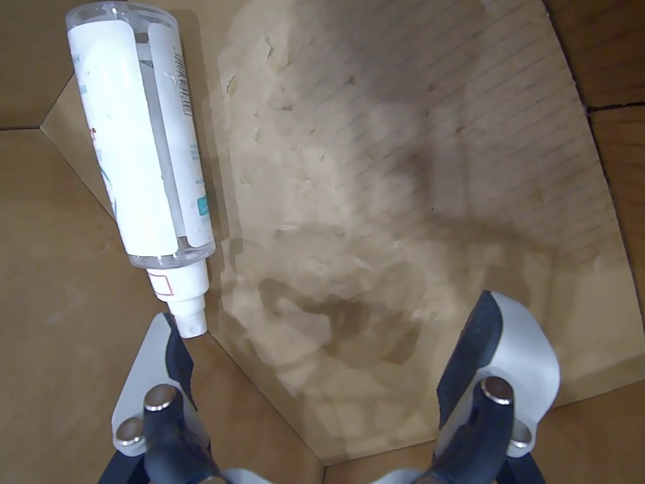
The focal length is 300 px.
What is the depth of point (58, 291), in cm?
15.0
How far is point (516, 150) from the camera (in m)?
0.119
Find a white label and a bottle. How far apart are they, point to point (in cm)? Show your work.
White label: pixel (103, 48), depth ≈ 9.6 cm
Bottle: pixel (127, 59), depth ≈ 9.9 cm
Difference across the image ≈ 0.8 cm
Depth difference = 9.9 − 9.6 = 0.3 cm
Straight-line distance = √(difference across the image² + depth difference²) = √(0.8² + 0.3²) = 0.9 cm
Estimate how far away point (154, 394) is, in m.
0.079
